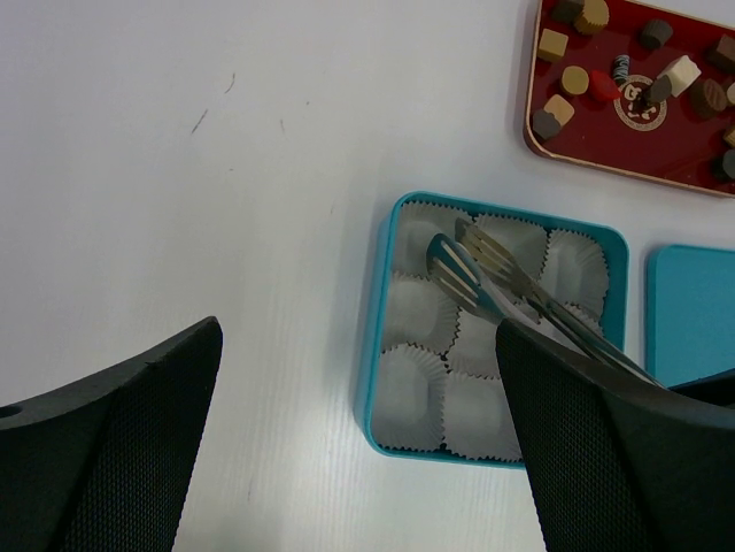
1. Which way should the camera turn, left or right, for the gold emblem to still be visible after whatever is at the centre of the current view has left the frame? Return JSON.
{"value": "right"}
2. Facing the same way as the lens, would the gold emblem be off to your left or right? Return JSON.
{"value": "right"}
